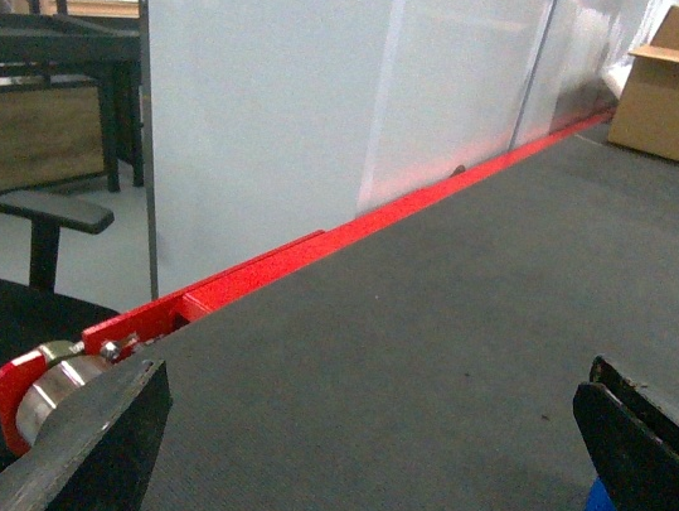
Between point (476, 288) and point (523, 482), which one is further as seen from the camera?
point (476, 288)

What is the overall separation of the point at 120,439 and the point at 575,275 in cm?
65.2

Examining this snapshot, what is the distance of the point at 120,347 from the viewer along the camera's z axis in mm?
446

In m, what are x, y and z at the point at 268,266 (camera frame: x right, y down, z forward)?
(-0.081, 0.013, 0.568)

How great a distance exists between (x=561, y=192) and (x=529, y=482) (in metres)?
0.700

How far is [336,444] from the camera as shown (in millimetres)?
354

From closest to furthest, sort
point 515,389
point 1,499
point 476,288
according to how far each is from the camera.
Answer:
point 1,499 → point 515,389 → point 476,288

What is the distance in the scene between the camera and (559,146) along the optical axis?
1.222 meters

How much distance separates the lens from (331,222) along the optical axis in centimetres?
78.0

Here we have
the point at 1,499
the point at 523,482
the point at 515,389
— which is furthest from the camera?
the point at 515,389

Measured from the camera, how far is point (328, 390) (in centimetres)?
40.2

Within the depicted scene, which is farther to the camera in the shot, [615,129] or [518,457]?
[615,129]

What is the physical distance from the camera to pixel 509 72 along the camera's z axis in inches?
39.01

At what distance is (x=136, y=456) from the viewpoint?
3.39 inches

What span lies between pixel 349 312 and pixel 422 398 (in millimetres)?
124

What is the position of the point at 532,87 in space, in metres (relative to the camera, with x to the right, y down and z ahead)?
(0.432, -0.378, 1.123)

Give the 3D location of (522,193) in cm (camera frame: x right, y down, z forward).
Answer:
(32.3, -11.0, 89.1)

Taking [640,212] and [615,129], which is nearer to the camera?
[640,212]

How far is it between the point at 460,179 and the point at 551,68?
487 millimetres

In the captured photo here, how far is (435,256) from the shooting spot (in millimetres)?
631

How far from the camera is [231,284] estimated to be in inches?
20.73

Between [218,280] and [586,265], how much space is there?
1.571ft

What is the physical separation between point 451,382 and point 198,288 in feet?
0.868
